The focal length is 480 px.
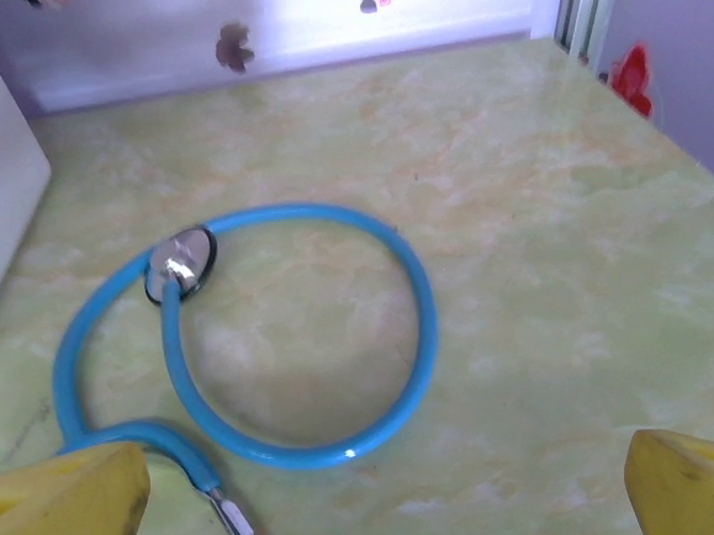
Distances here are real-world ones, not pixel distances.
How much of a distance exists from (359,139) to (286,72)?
0.149 meters

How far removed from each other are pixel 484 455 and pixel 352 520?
0.053 metres

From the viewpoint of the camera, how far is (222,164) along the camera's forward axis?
331mm

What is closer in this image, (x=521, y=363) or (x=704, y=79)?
(x=521, y=363)

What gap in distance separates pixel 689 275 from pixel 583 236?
5.2 cm

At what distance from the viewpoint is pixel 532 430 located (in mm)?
179

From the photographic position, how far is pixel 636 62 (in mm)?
400

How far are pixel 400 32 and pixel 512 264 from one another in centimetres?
28.8

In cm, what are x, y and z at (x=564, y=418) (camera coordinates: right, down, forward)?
(8.0, 5.8, 18.1)

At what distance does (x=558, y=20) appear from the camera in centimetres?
44.3

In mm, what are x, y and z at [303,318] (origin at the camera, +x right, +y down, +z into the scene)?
(-25, 24, 230)

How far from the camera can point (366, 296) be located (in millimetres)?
236

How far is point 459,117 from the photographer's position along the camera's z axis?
1.124 feet

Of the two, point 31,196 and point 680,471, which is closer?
point 680,471

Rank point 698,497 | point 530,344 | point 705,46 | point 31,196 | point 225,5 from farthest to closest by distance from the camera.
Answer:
point 225,5
point 705,46
point 31,196
point 530,344
point 698,497

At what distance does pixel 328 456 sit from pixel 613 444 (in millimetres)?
105

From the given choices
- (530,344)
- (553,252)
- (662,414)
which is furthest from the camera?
(553,252)

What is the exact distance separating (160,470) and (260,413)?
4.2 centimetres

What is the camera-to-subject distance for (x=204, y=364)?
0.711 feet

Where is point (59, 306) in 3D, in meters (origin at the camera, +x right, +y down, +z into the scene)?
(-0.154, 0.020, 0.253)

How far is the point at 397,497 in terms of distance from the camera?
168mm

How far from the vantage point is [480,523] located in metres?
0.159

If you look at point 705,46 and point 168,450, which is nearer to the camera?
point 168,450
